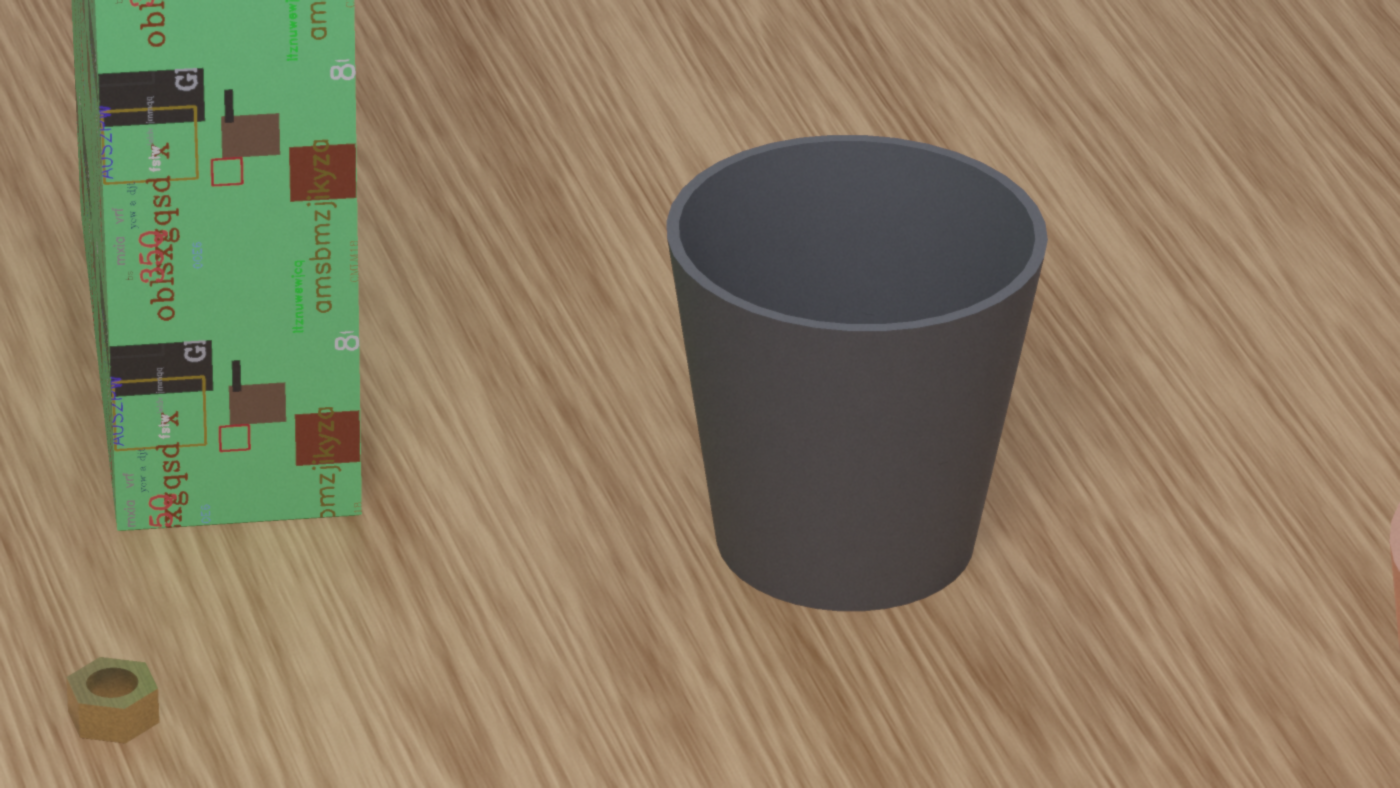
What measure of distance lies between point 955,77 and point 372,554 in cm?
28.6

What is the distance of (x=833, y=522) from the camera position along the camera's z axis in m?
1.414

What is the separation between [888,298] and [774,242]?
0.108ft

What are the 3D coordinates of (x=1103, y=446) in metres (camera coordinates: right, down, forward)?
(0.102, 0.013, 1.498)

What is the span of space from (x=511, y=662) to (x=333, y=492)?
7.6 centimetres

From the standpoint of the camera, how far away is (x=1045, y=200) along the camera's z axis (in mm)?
1600

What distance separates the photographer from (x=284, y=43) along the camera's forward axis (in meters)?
1.389

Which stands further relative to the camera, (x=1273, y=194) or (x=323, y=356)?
(x=1273, y=194)

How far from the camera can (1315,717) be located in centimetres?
140.0

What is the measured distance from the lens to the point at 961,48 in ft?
5.480

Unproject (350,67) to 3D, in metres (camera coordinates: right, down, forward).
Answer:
(-0.082, -0.077, 1.395)

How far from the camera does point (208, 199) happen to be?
4.622 feet

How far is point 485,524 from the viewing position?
57.58 inches

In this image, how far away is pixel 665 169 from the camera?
5.283 feet

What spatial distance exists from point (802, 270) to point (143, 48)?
0.180 metres

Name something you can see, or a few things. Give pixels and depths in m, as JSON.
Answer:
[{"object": "nut", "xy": [112, 700], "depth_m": 1.379}]

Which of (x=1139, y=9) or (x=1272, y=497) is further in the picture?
(x=1139, y=9)
